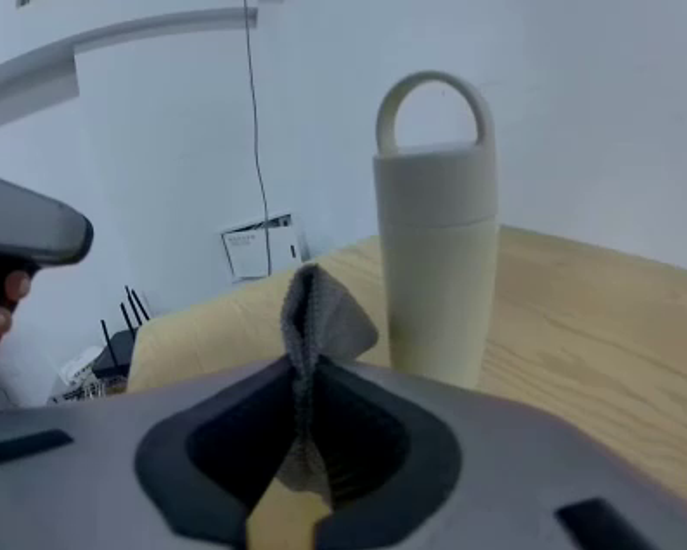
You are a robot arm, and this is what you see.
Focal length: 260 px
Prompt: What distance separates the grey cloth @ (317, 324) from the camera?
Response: 103 millimetres

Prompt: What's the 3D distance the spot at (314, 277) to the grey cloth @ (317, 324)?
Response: 19 millimetres

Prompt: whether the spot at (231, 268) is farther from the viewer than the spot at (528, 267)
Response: Yes

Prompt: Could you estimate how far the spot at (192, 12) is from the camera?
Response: 488 millimetres

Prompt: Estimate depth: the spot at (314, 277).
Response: 107 millimetres

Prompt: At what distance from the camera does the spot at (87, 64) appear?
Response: 409 millimetres

